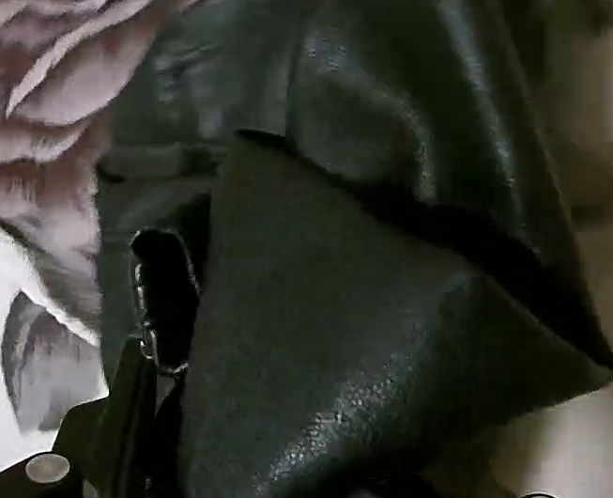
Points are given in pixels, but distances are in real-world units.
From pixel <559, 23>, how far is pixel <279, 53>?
11.8 cm
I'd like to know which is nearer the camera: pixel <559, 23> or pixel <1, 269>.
Pixel <559, 23>
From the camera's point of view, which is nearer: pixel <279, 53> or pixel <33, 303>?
Pixel <279, 53>
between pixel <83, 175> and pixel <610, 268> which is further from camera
Pixel <83, 175>
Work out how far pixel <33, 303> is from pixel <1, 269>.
7.7 cm
